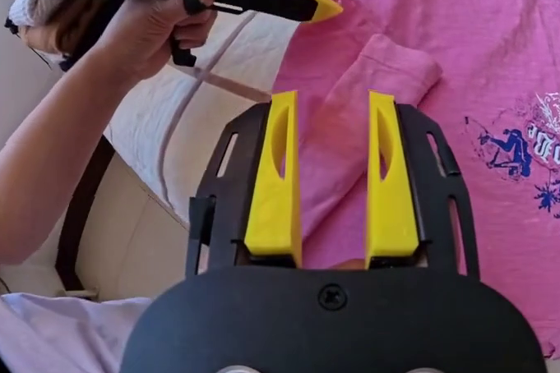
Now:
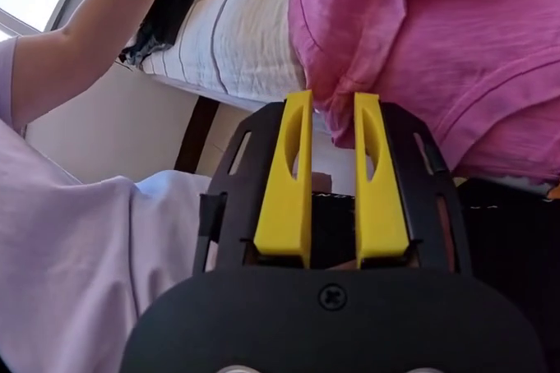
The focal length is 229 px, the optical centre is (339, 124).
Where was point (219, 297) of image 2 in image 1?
on the gripper
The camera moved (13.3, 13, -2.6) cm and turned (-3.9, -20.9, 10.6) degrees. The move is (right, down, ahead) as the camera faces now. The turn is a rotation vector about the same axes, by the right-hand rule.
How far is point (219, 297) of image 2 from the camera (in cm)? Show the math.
In image 1: it moves with the camera, so can't triangulate
Depth ≈ 4.2 cm
